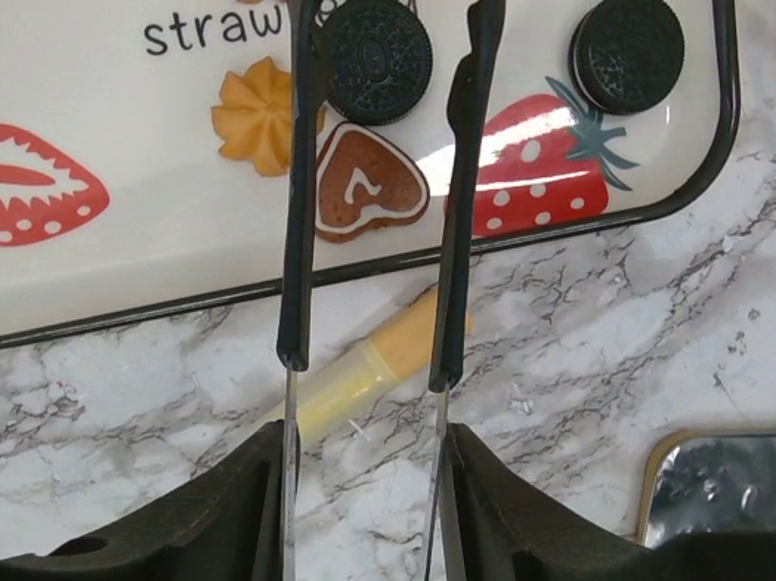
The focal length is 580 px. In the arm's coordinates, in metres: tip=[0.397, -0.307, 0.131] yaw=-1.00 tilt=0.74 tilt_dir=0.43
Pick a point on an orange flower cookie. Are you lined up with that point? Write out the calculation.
Orange flower cookie: pixel (252, 114)
Where the gripper would land, going straight down: (349, 375)
Gap right in the picture: about -0.037 m
Gap up in the picture: about 0.102 m
Picture right, in the arm's axes = (cos(yaw), sin(yaw)) = (cos(-1.00), sin(-1.00)) = (0.540, -0.841)
Picture up, in the arm's axes = (-sin(yaw), cos(yaw)) = (0.841, 0.540)
Move = gap right * picture right + gap up * picture up = -0.037 * (0.540, -0.841) + 0.102 * (0.841, 0.540) = (0.066, 0.086) m
New position = tip + move = (0.397, -0.307) + (0.066, 0.086) = (0.463, -0.221) m
Length of the move = sqrt(0.066^2 + 0.086^2) = 0.108 m
Lined up (within 0.02 m)? 0.108 >= 0.02, so no
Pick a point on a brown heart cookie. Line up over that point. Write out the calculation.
Brown heart cookie: pixel (355, 179)
Where the gripper would land, going straight down: (349, 375)
Gap right in the picture: about 0.003 m
Gap up in the picture: about 0.078 m
Picture right, in the arm's axes = (cos(yaw), sin(yaw)) = (cos(-1.00), sin(-1.00)) = (0.540, -0.841)
Picture up, in the arm's axes = (-sin(yaw), cos(yaw)) = (0.841, 0.540)
Move = gap right * picture right + gap up * picture up = 0.003 * (0.540, -0.841) + 0.078 * (0.841, 0.540) = (0.067, 0.040) m
New position = tip + move = (0.397, -0.307) + (0.067, 0.040) = (0.464, -0.267) m
Length of the move = sqrt(0.067^2 + 0.040^2) = 0.078 m
Lined up to begin with (within 0.02 m)? 0.078 >= 0.02, so no
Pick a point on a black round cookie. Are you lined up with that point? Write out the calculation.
Black round cookie: pixel (376, 61)
Where the gripper would land, going straight down: (349, 375)
Gap right in the picture: about 0.011 m
Gap up in the picture: about 0.123 m
Picture right, in the arm's axes = (cos(yaw), sin(yaw)) = (cos(-1.00), sin(-1.00)) = (0.540, -0.841)
Picture up, in the arm's axes = (-sin(yaw), cos(yaw)) = (0.841, 0.540)
Move = gap right * picture right + gap up * picture up = 0.011 * (0.540, -0.841) + 0.123 * (0.841, 0.540) = (0.109, 0.057) m
New position = tip + move = (0.397, -0.307) + (0.109, 0.057) = (0.506, -0.250) m
Length of the move = sqrt(0.109^2 + 0.057^2) = 0.123 m
Lined up (within 0.02 m)? 0.123 >= 0.02, so no
